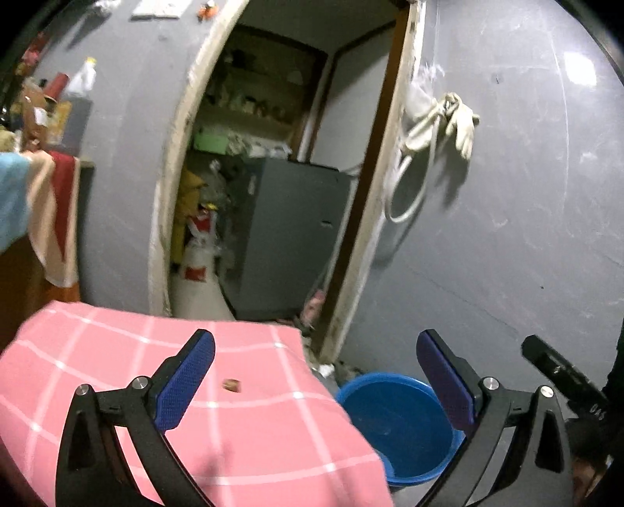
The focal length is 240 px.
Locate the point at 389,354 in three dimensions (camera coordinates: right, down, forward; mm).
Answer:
(308, 373, 895)

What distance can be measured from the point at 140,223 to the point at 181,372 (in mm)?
630

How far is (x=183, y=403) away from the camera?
0.070 metres

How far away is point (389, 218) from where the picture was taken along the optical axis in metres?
0.760

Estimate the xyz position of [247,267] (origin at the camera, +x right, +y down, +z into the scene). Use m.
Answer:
(-0.311, 0.020, 1.094)

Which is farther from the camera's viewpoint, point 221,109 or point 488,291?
point 221,109

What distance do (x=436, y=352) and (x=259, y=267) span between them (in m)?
1.084

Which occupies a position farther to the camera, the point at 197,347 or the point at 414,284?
the point at 414,284

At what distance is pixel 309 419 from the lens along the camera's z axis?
228 mm

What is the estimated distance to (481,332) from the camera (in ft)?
1.879

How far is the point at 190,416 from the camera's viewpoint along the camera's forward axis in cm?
19.8

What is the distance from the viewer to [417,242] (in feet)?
2.728

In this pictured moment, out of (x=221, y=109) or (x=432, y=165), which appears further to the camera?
(x=221, y=109)

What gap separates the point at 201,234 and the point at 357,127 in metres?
1.182

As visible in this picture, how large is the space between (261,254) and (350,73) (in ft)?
4.722

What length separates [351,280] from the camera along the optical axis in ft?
3.138

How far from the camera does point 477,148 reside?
0.597 meters

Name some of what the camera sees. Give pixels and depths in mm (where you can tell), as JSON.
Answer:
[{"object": "grey cabinet", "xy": [289, 234], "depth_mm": 1140}, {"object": "pink checked cloth", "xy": [117, 374]}, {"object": "blue bucket", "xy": [390, 425], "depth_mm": 478}, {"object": "small brown scrap", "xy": [231, 385], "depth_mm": 256}]
